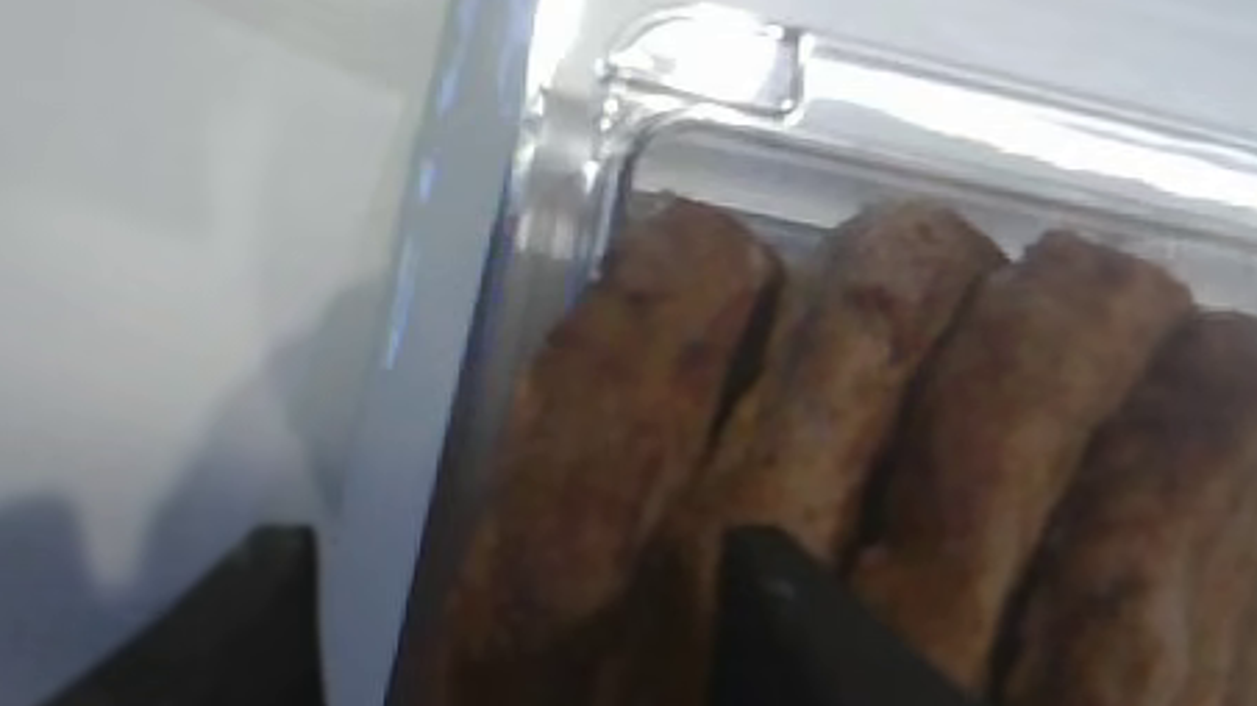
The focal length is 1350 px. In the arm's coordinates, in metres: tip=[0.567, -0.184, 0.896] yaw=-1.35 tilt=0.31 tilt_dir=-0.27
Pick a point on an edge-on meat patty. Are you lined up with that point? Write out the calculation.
Edge-on meat patty: at (1055, 337)
Where the gripper would land: (522, 628)
Gap right in the image: about 0.059 m
Gap up in the image: about 0.025 m
Image right, in the arm's axes = (cos(yaw), sin(yaw)) = (cos(-1.35), sin(-1.35)) = (0.219, -0.976)
Image up, in the arm's axes = (-sin(yaw), cos(yaw)) = (0.976, 0.219)
Move = gap right * image right + gap up * image up = 0.059 * (0.219, -0.976) + 0.025 * (0.976, 0.219) = (0.037, -0.052) m
Target = tip + move = (0.567, -0.184) + (0.037, -0.052) = (0.604, -0.236) m
Length of the move = sqrt(0.037^2 + (-0.052)^2) = 0.064 m
Lined up (within 0.02 m)? 0.064 >= 0.02, so no
